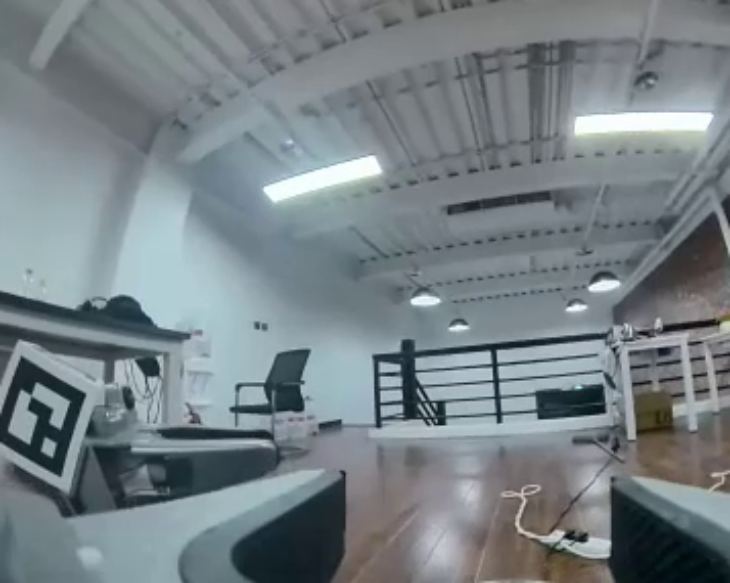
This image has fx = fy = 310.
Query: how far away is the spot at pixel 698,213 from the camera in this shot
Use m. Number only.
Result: 2.44
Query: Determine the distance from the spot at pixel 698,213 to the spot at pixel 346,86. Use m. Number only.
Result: 4.35
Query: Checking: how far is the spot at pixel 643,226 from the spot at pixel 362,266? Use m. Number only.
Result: 5.04
